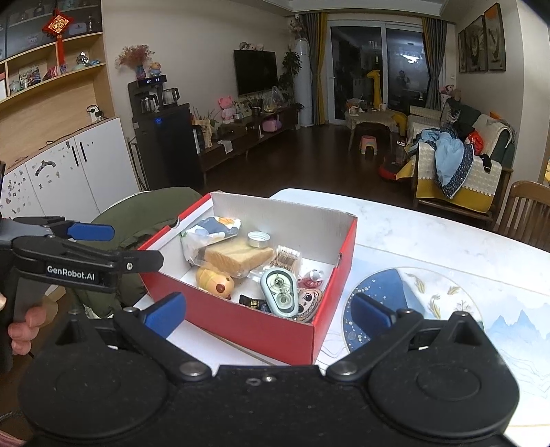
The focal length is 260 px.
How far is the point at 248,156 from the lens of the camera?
327.8cm

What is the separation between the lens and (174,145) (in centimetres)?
209.7

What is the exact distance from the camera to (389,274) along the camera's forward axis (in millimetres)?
418

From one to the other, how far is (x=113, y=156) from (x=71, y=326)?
2016 millimetres

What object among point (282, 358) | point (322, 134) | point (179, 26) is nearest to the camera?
point (282, 358)

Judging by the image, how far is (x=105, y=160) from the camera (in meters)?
1.569

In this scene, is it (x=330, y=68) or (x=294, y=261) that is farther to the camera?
(x=330, y=68)

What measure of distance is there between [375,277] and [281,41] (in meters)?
4.697

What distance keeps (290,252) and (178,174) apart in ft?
6.872

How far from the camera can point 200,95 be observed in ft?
8.454

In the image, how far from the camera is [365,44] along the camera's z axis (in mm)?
3433

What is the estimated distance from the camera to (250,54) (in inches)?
119.80

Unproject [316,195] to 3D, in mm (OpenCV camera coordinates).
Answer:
(125, -107, 678)

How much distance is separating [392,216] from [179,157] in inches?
82.19

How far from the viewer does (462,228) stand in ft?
1.637

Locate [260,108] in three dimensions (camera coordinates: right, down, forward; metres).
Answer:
(-0.151, -1.869, 3.451)

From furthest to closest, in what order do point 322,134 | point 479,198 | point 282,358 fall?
point 322,134 → point 479,198 → point 282,358

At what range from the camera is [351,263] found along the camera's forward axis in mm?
432

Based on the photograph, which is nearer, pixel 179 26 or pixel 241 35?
pixel 179 26

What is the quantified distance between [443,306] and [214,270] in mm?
381

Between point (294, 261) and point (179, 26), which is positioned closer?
point (294, 261)

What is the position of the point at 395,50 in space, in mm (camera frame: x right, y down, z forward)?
(2211, -3262, 3232)

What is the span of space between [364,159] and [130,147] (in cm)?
262.0
